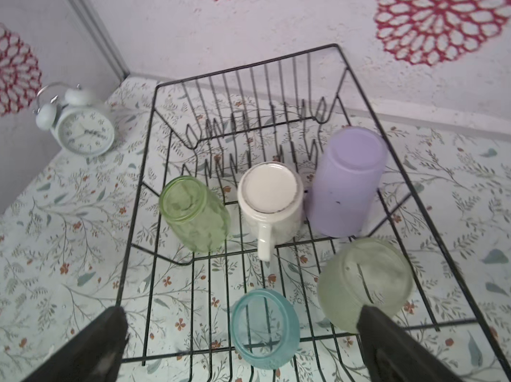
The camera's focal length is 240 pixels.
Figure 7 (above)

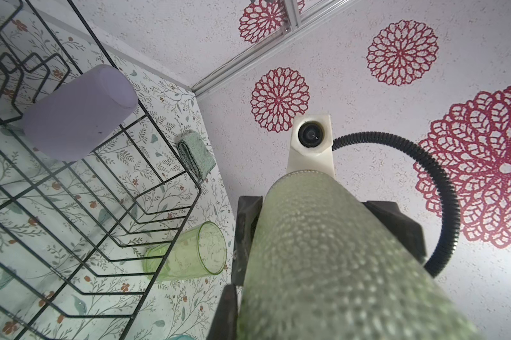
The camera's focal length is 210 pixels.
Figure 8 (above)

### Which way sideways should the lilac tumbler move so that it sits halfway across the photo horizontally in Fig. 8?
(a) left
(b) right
b

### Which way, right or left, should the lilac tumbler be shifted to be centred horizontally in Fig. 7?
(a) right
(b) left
b

